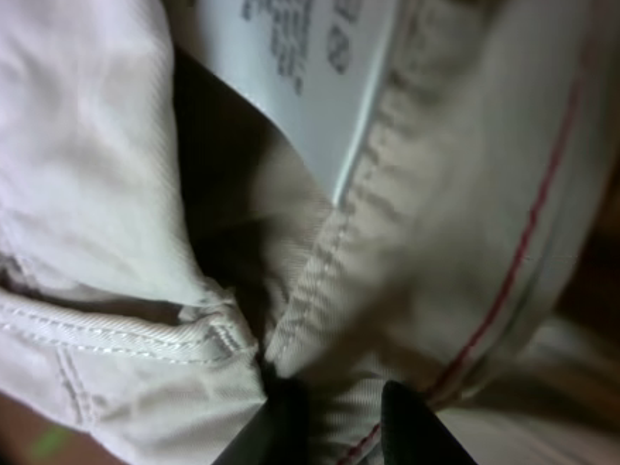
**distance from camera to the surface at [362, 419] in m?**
approx. 0.093 m

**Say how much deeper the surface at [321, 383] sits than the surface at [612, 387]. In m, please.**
approx. 0.021 m

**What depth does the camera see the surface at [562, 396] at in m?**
approx. 0.080 m

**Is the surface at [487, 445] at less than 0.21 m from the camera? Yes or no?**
yes

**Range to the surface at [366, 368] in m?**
approx. 0.092 m

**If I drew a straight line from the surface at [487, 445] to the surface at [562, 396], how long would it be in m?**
approx. 0.021 m

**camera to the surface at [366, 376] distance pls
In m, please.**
approx. 0.092 m

